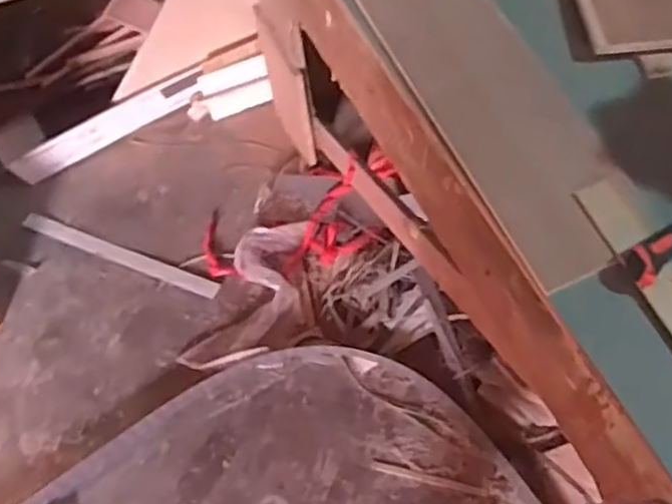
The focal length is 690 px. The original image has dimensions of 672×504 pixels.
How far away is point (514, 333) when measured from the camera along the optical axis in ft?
3.023

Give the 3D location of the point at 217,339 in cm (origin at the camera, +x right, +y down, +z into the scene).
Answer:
(-26.9, 20.2, 161.5)

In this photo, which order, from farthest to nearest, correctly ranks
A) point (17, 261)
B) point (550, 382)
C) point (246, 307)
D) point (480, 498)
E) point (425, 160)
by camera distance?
point (17, 261)
point (246, 307)
point (480, 498)
point (425, 160)
point (550, 382)

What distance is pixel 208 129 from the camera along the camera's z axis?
193.4cm

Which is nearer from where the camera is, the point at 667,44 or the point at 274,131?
the point at 667,44

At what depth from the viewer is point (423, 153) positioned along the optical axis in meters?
0.948

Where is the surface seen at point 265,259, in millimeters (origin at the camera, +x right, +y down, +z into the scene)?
(-167, 18, 1692)

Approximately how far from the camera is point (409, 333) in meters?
1.546

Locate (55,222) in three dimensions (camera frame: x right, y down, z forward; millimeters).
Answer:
(-698, -71, 1822)

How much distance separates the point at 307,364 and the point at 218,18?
0.876 meters

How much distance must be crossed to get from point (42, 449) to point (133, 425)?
0.681 feet

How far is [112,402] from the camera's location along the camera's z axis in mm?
1588

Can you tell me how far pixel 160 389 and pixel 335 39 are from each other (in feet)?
2.899

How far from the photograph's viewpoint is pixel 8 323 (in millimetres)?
1718

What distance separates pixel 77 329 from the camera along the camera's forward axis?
1.669 m

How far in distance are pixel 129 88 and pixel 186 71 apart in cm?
14.5

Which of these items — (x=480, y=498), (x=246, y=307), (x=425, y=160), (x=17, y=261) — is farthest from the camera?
(x=17, y=261)

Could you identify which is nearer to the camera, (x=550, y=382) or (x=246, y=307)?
(x=550, y=382)

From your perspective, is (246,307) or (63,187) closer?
(246,307)

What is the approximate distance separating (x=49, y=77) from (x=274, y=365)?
1.079 m

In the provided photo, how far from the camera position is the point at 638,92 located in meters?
0.850

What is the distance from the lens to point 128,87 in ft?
5.947

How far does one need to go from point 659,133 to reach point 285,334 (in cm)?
101.5
